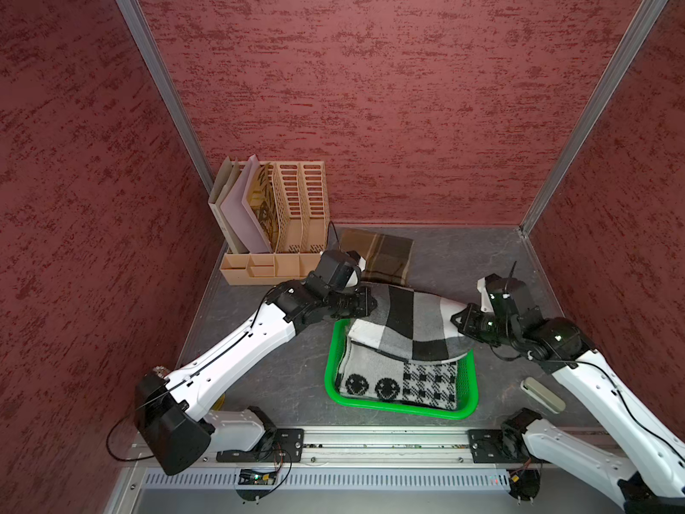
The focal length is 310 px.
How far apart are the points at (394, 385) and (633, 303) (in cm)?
63.7
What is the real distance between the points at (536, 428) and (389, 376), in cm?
34.0
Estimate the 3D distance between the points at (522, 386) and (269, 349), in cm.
71.1
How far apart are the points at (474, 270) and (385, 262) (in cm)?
32.0
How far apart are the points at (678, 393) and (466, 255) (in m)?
0.641
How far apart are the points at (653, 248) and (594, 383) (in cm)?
48.7
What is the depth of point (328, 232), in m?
1.289
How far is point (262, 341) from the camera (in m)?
0.466
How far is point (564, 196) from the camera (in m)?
1.048
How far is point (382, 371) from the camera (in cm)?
82.5
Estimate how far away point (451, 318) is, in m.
0.738
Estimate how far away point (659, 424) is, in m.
0.418
